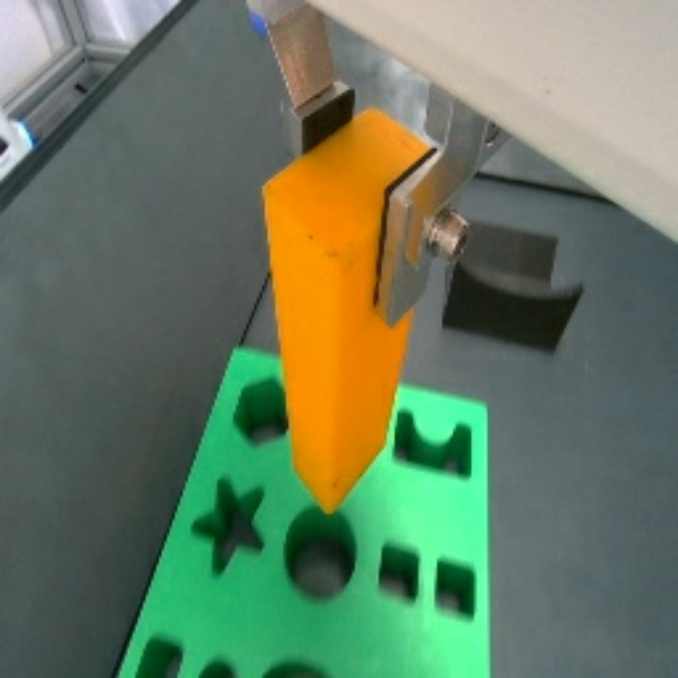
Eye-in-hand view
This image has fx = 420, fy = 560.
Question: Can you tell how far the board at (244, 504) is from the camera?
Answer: 32.7 centimeters

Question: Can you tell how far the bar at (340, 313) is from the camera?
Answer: 13.2 centimeters

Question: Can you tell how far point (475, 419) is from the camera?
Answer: 34.7 centimeters

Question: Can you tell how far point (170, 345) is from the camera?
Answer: 38.5 centimeters

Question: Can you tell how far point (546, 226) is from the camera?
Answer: 54.2 centimeters

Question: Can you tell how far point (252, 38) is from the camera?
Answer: 56.3 centimeters

